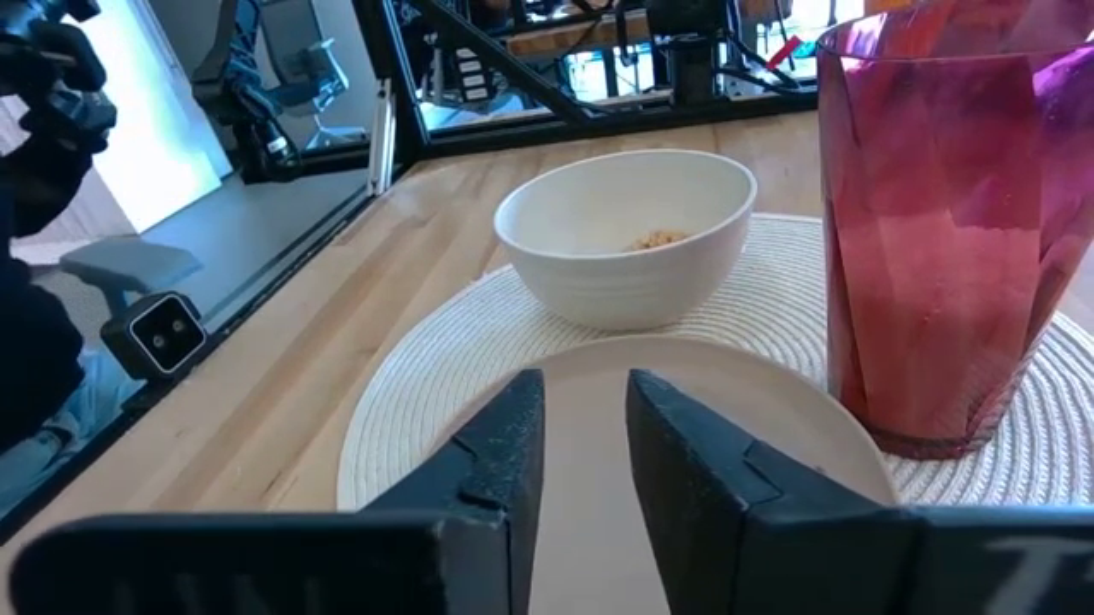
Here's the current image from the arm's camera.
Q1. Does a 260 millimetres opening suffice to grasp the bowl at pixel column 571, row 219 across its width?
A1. yep

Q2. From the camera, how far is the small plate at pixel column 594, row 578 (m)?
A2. around 0.205 metres

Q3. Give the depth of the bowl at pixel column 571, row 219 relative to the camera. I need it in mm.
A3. around 384 millimetres

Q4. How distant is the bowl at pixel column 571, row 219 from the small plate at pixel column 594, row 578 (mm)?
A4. around 241 millimetres

